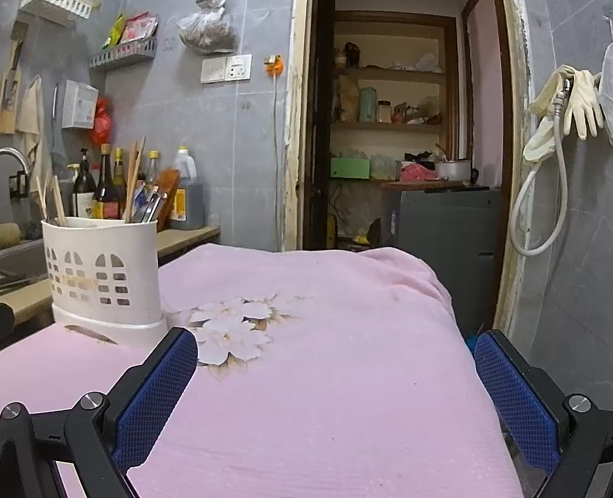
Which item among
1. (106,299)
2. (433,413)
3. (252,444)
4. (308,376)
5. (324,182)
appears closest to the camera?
(252,444)

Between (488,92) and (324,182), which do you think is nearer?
(488,92)

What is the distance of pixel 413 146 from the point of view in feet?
6.960

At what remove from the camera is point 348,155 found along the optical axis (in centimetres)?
221.3

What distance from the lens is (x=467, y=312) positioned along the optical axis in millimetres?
1327

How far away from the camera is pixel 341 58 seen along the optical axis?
79.53 inches

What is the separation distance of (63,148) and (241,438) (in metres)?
1.135

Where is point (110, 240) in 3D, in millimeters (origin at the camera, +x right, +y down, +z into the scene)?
(-200, -7, 297)

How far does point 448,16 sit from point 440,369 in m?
2.408

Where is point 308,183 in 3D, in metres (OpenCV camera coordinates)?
(0.007, -0.217, 1.097)

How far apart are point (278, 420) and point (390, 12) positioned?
2453mm

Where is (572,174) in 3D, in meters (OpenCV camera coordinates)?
(0.757, -0.205, 0.713)

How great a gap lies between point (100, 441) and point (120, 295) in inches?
11.74

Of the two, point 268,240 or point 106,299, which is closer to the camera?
point 106,299

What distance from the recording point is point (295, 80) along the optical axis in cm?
91.6

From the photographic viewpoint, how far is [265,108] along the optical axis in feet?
3.093

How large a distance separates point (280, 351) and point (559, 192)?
0.978 m

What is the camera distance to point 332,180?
7.138 feet

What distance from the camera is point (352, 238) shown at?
2.238 m

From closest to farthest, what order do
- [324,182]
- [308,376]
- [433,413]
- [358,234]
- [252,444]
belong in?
[252,444]
[433,413]
[308,376]
[324,182]
[358,234]

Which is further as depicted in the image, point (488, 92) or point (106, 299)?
point (488, 92)

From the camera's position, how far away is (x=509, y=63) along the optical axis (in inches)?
32.46

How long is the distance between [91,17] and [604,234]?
1.763 metres
